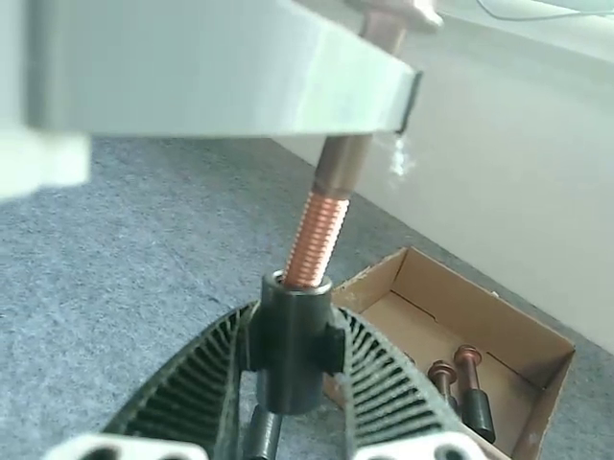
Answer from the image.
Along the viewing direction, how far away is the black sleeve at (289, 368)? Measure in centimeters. 10.8 centimeters.
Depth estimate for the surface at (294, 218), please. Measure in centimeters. 50.4 centimeters.
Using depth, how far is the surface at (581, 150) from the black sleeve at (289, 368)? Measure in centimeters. 40.9 centimeters.
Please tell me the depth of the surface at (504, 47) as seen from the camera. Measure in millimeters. 440 millimeters.
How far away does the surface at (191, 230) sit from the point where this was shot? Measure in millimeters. 425 millimeters.
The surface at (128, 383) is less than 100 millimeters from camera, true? No.
